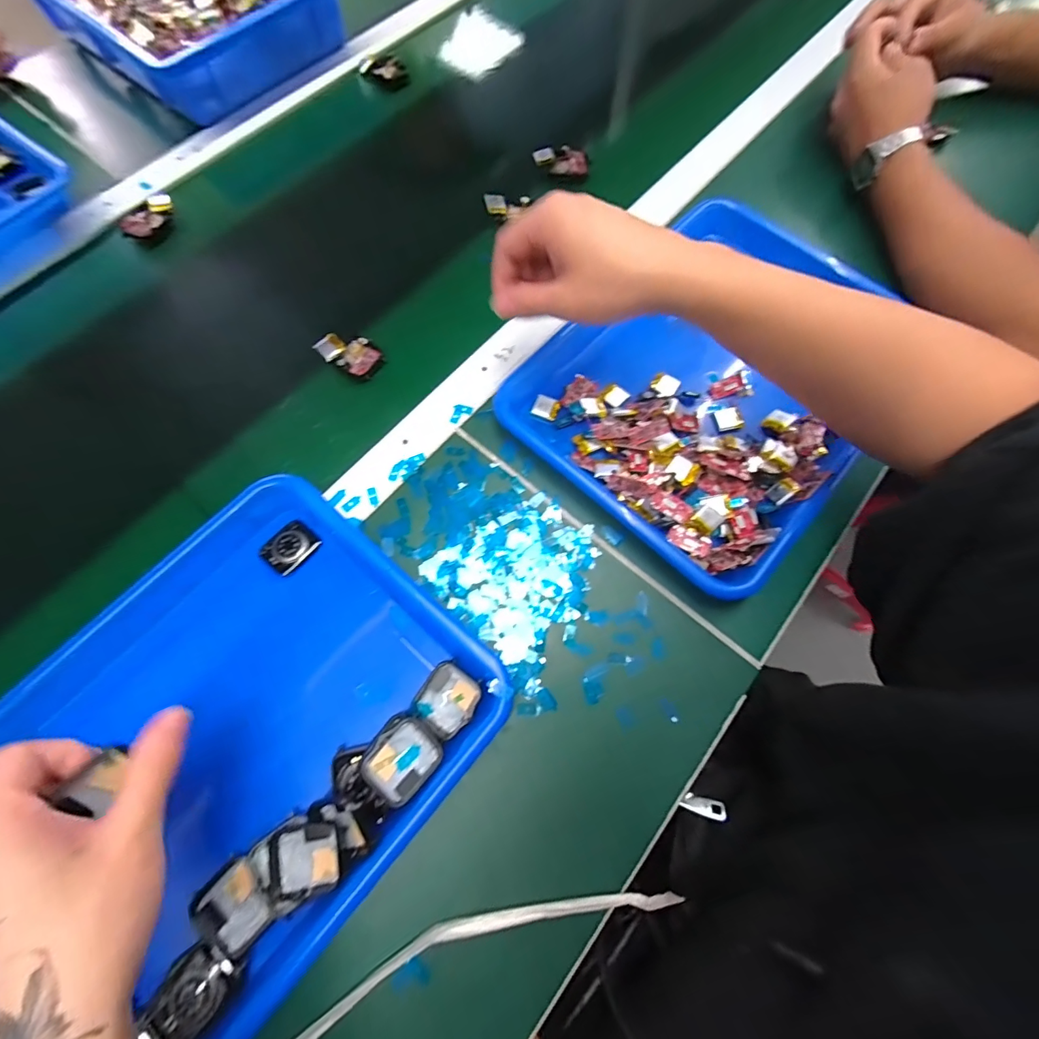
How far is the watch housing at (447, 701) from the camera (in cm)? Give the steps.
Opposite edges: (468, 674), (427, 725)
Physical size ~ 4.4 cm
Apparent size = sqrt((468 - 427)**2 + (725 - 674)**2) = 65 px
Focal length ~ 450 px
Distance from the camera = focal length * physical size / apparent size = 450 * 4.4 / 65 = 30.5 cm
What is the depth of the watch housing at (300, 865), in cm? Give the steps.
Opposite edges: (302, 817), (302, 902)
Physical size ~ 5.1 cm
Apparent size = 902 - 817 = 85 px
Distance from the camera = focal length * physical size / apparent size = 450 * 5.1 / 85 = 27.0 cm
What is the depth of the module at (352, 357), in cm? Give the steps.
Opposite edges: (323, 336), (378, 371)
Physical size ~ 5.8 cm
Apparent size = sqrt((378 - 323)**2 + (371 - 336)**2) = 65 px
Distance from the camera = focal length * physical size / apparent size = 450 * 5.8 / 65 = 40.2 cm
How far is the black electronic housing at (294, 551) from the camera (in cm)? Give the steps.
Opposite edges: (270, 567), (309, 528)
Physical size ~ 4.1 cm
Apparent size = sqrt((309 - 270)**2 + (567 - 528)**2) = 55 px
Distance from the camera = focal length * physical size / apparent size = 450 * 4.1 / 55 = 33.5 cm
